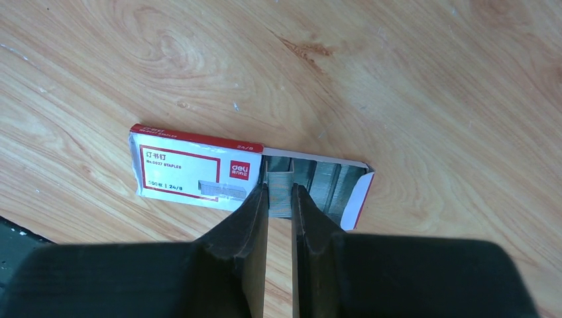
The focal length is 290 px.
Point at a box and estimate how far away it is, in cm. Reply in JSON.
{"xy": [195, 169], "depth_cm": 14.8}
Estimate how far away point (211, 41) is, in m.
0.13
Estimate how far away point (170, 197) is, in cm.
15.9
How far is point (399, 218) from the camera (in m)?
0.17
